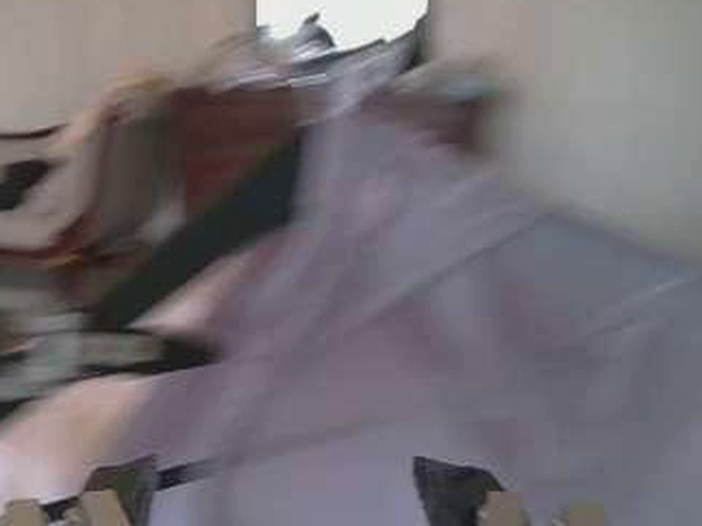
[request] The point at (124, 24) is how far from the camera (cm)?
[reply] The point at (124, 24) sits 378.7 centimetres from the camera.
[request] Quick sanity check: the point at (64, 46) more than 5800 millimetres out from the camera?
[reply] No
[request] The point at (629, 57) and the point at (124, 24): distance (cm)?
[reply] Measured point to point, the point at (629, 57) and the point at (124, 24) are 213.3 centimetres apart.
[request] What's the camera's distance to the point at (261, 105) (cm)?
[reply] The z-distance from the camera to the point at (261, 105) is 325.3 centimetres.
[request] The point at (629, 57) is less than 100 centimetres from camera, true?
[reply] No
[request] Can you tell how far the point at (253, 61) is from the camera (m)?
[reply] The estimated depth of the point at (253, 61) from the camera is 3.290 metres.
